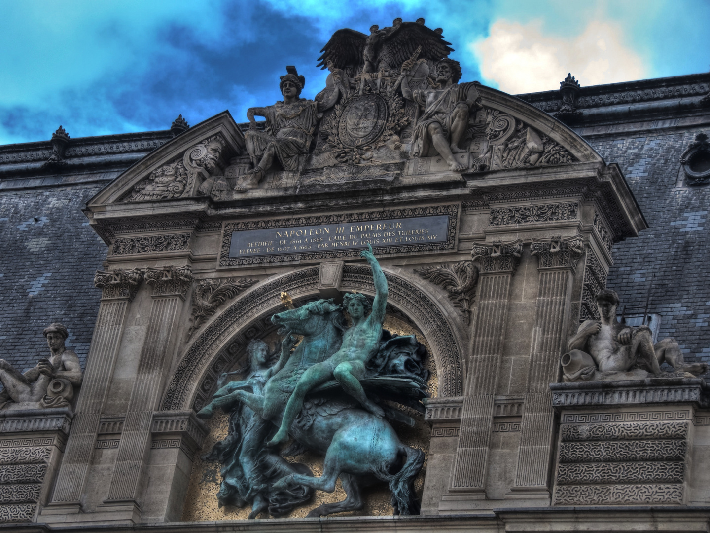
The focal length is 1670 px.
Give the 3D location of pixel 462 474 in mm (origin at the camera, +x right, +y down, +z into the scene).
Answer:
(1567, 3023, 24378)

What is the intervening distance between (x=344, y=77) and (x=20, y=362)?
7.83 m

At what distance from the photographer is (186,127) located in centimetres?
3556

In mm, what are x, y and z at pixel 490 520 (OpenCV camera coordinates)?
(1900, 3562, 23537)

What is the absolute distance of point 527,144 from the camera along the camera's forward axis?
89.6ft

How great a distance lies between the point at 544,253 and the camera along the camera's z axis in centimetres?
2614

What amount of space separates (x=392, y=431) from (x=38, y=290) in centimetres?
977

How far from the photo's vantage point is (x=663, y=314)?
89.0 ft

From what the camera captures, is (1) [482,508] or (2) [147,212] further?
(2) [147,212]

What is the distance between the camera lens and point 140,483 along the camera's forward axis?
86.2 feet

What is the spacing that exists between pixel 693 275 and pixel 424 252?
4.48 meters

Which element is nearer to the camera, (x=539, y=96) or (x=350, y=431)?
(x=350, y=431)

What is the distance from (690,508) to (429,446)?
4582mm

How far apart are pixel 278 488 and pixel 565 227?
606 cm

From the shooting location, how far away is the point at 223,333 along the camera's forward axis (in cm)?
2776

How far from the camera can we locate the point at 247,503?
85.5 ft

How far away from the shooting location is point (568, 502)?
76.9ft

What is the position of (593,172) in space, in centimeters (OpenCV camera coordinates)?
(376, -147, 2643)

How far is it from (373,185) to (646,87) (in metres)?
6.36

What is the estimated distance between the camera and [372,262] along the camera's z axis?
85.2 feet
